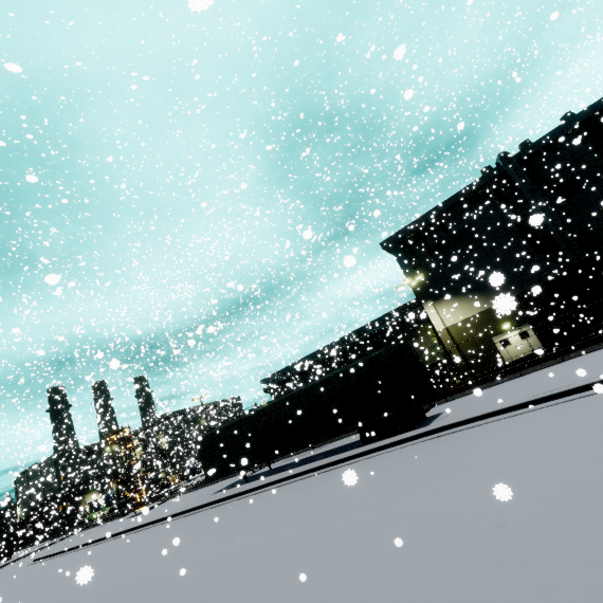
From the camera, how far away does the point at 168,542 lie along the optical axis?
43.2 ft

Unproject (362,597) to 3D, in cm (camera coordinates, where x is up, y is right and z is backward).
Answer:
(-394, 80, -436)

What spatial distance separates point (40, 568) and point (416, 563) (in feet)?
95.6

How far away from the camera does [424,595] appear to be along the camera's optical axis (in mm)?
3910

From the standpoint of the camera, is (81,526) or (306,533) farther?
(81,526)

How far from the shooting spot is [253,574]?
21.5ft

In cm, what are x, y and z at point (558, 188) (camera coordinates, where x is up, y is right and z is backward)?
(931, 2136, -2915)

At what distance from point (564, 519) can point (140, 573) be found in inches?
460

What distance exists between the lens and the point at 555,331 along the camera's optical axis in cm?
865

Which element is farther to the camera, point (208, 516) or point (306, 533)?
point (208, 516)

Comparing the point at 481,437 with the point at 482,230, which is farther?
the point at 482,230

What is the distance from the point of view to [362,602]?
13.9 ft

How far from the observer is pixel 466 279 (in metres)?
32.3

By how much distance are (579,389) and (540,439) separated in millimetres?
3768

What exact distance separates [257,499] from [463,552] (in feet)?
39.9

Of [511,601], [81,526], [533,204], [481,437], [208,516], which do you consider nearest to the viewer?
[511,601]

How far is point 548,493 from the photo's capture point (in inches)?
202

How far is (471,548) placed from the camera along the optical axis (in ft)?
14.7

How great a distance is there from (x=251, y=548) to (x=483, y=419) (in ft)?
28.4

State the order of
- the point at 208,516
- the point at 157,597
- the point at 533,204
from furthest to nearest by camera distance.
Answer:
the point at 533,204 → the point at 208,516 → the point at 157,597

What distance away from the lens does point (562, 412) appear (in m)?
9.18

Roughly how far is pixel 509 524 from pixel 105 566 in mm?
16192

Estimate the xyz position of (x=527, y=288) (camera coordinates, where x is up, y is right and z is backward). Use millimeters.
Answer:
(1052, 19374, -29635)
